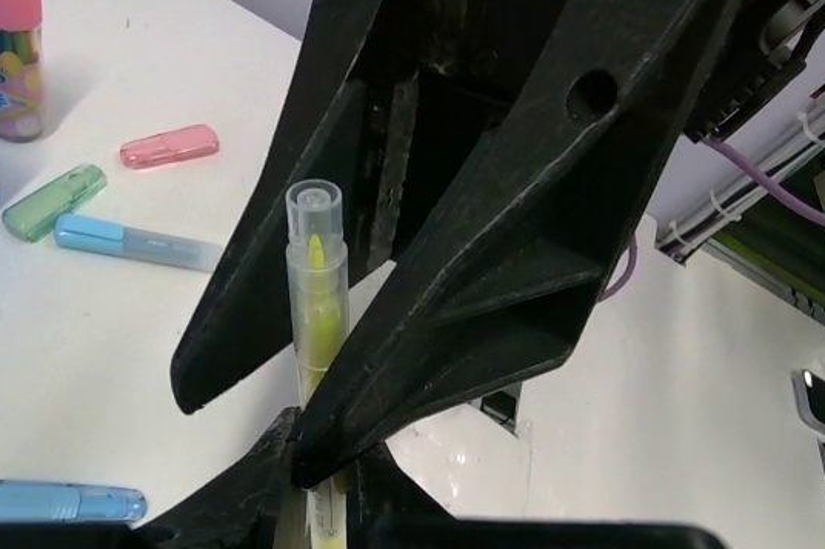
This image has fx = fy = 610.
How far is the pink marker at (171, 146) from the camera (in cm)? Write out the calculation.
Actual size ≈ 8.6 cm
Endpoints: (118, 157), (218, 137)
Size in the image = √((218 - 118)² + (157 - 137)²) = 102 px
Distance = focal length × actual size / size in the image = 610 × 8.6 / 102 = 51.4 cm
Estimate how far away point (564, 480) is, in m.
0.504
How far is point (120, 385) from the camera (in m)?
0.394
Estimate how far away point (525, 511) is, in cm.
47.2
